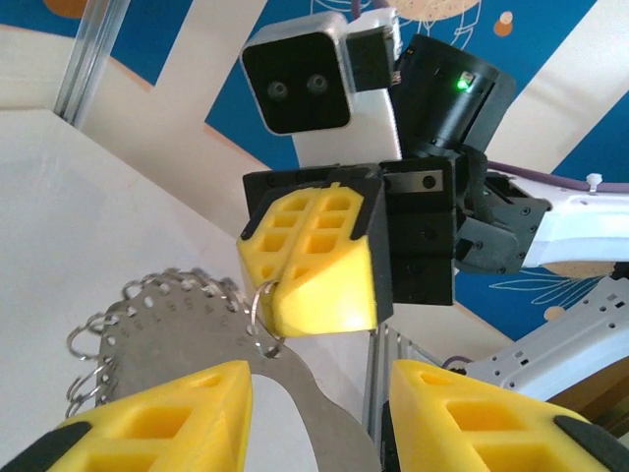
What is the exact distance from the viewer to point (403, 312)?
2.493 feet

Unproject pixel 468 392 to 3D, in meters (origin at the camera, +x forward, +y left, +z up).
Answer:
(0.072, -0.029, -0.030)

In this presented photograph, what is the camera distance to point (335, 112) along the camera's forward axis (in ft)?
0.548

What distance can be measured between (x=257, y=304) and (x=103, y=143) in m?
0.781

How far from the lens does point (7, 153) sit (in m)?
0.529

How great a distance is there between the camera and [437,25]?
59.5 cm

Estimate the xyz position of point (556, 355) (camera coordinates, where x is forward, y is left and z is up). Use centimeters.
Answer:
(38.2, -24.1, -12.0)

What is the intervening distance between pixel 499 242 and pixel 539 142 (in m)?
0.469

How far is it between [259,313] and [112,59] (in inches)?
30.06

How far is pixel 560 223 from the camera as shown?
10.82 inches

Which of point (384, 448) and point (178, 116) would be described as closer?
point (384, 448)

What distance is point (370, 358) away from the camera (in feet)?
2.120

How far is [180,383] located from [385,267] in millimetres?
91

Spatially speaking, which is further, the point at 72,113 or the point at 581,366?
the point at 72,113

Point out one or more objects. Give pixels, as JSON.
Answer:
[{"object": "keyring", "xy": [187, 324]}]

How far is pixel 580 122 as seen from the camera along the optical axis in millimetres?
601

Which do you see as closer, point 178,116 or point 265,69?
point 265,69

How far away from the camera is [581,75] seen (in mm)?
581
